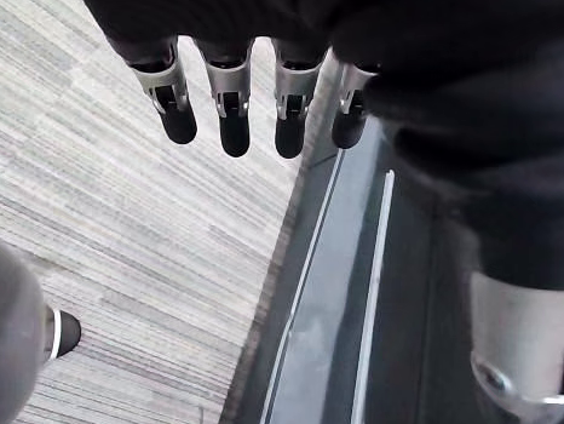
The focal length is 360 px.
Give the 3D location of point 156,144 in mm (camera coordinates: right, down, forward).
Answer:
(-220, -117, 654)

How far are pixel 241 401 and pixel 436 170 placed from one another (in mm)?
616

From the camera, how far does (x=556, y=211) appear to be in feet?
0.210

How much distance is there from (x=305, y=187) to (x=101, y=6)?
29.66 inches

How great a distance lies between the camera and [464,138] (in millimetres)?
64

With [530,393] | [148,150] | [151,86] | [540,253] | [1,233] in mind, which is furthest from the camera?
[148,150]

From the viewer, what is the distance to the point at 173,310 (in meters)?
0.588

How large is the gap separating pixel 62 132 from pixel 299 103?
1.771 ft

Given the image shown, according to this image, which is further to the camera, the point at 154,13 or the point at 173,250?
the point at 173,250

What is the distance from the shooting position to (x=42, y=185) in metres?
0.527

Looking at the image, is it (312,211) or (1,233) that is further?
(312,211)

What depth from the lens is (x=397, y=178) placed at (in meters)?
0.808

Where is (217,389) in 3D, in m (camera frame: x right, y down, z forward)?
(-0.108, 0.295, 0.593)

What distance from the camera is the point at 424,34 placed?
0.056 metres

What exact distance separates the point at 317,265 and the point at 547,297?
0.553 meters

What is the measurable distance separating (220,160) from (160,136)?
122 mm

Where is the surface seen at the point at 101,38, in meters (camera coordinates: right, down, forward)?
(-0.308, -0.294, 0.645)

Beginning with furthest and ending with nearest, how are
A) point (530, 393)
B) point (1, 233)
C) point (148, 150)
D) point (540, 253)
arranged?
point (148, 150) > point (1, 233) > point (530, 393) > point (540, 253)

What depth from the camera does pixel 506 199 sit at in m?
0.066

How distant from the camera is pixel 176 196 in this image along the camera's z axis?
648 millimetres

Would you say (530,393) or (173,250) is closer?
(530,393)

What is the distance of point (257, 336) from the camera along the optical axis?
66.5cm

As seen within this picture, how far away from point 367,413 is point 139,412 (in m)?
0.362
